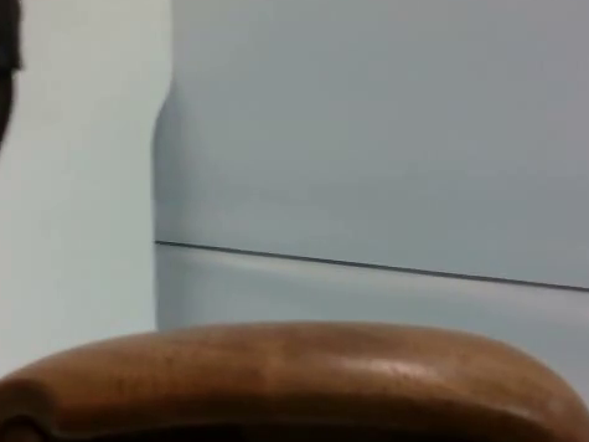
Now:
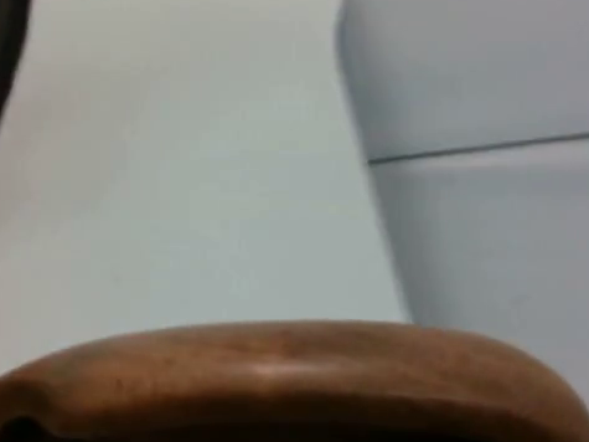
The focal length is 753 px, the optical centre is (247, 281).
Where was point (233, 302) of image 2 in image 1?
[3, 353]
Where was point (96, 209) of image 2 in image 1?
out of view
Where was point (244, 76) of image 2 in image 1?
[58, 140]
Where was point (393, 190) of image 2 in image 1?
[172, 272]
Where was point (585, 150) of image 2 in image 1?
[336, 275]
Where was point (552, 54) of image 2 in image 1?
[324, 190]
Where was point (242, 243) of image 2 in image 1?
[24, 297]
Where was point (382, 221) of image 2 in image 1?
[157, 299]
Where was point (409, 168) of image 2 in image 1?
[190, 256]
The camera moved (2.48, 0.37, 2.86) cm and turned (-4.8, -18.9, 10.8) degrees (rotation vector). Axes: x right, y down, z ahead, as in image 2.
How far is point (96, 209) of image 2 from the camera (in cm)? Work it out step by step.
Same point in image 1: out of view, so can't triangulate
Depth ≈ 39.7 cm
